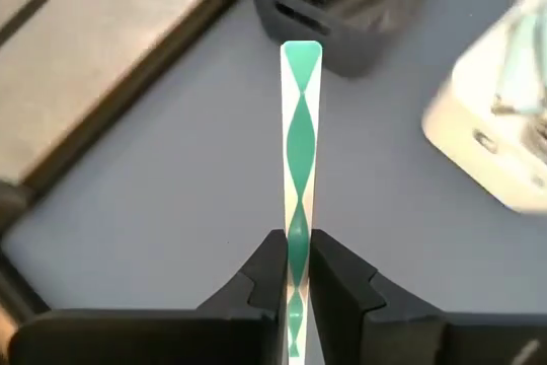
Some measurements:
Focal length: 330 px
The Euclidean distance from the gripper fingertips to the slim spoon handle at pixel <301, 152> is 0.04 m.
